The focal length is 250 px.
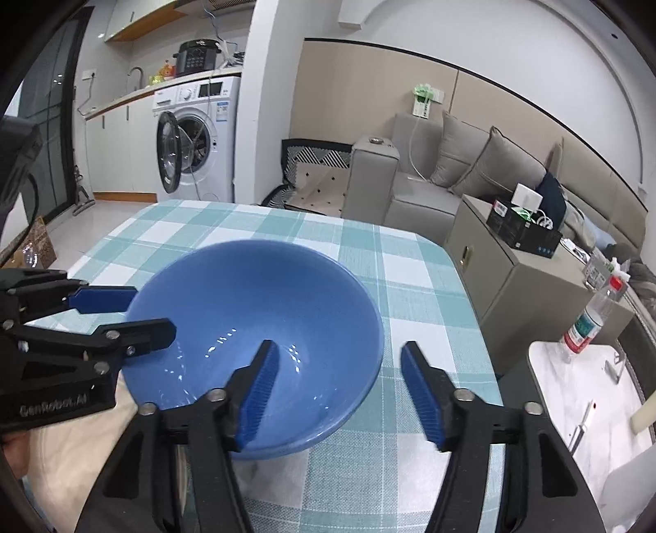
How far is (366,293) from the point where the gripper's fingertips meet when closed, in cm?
5.2

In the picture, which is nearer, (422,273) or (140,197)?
(422,273)

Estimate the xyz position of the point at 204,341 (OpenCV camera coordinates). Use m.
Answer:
(-0.108, 0.046, 0.176)

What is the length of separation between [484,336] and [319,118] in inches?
63.46

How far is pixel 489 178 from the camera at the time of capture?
3.297ft

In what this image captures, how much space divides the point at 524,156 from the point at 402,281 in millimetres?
1171

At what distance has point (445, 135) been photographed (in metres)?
1.161

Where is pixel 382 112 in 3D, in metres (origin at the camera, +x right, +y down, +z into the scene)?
(0.275, -1.117, 1.346)

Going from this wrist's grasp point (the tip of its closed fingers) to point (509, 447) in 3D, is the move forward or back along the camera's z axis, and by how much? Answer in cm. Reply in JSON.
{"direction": "back", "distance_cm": 7.2}

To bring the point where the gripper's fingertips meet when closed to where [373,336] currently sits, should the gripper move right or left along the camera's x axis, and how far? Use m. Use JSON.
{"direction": "right", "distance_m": 0.019}

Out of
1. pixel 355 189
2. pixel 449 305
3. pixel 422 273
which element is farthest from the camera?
pixel 355 189

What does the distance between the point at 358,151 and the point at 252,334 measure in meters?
0.878

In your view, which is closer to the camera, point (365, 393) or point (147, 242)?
point (365, 393)

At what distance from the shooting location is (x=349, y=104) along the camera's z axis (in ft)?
4.405

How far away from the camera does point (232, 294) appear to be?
198 millimetres

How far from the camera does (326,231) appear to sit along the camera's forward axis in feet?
1.472

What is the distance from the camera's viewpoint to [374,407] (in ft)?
0.685

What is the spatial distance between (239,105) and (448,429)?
1.425 meters

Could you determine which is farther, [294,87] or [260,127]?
[294,87]

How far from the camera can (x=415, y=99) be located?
1.222 m

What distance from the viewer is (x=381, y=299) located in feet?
1.074

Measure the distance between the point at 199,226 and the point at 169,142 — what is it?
1171mm

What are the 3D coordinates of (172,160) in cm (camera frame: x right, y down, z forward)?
(-96.8, -71.3, 108.8)

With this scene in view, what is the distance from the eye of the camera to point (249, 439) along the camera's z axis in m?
0.066

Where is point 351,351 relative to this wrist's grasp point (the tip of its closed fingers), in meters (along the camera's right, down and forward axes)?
(0.006, 0.007, 0.029)

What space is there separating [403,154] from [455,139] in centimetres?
35.6

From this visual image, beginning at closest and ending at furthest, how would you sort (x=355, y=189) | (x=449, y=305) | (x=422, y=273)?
(x=449, y=305)
(x=422, y=273)
(x=355, y=189)
